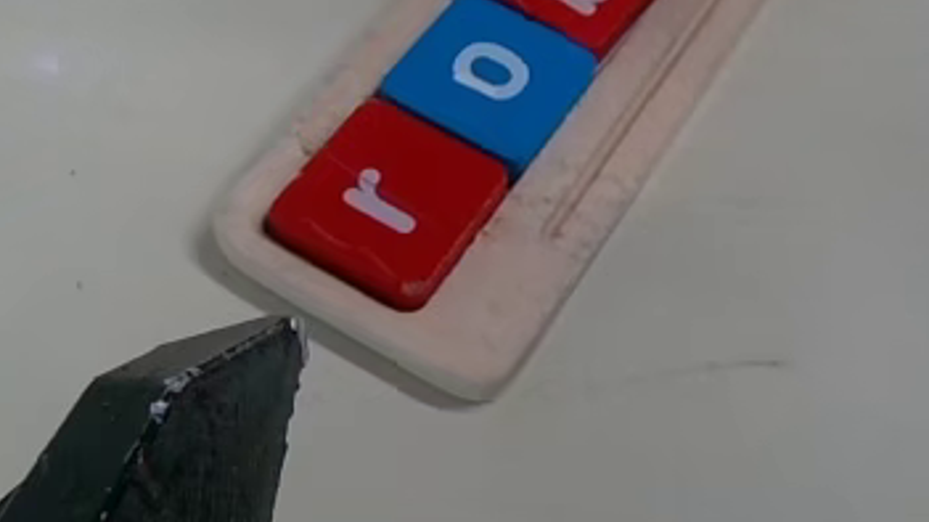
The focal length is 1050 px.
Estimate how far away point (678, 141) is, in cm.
19.7
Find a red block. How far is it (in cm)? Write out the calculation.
Pixel: (393, 197)
Edges: (312, 156), (464, 247)
Size in pixels = sqrt((464 - 312)^2 + (247 - 156)^2) = 177 px
Real size: about 3.1 cm
Depth = focal length * real size / size in pixels = 1050 * 3.1 / 177 = 18.4 cm
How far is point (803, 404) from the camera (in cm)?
17.3
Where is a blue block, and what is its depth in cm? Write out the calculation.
Pixel: (498, 78)
Edges: (424, 36), (562, 119)
Size in pixels = sqrt((562 - 424)^2 + (119 - 36)^2) = 161 px
Real size: about 3.0 cm
Depth = focal length * real size / size in pixels = 1050 * 3.0 / 161 = 19.6 cm
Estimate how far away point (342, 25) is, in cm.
19.9
